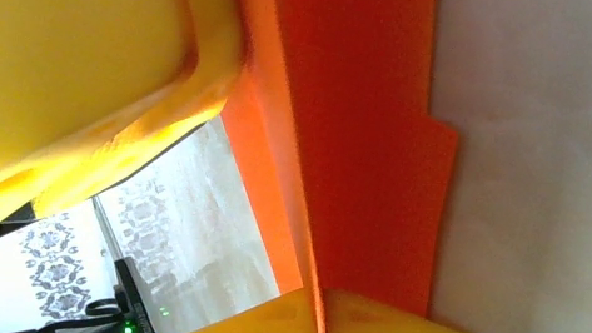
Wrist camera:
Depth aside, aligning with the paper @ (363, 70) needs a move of six millimetres right and forty-five millimetres up.
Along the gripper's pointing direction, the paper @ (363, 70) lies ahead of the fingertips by ten millimetres.
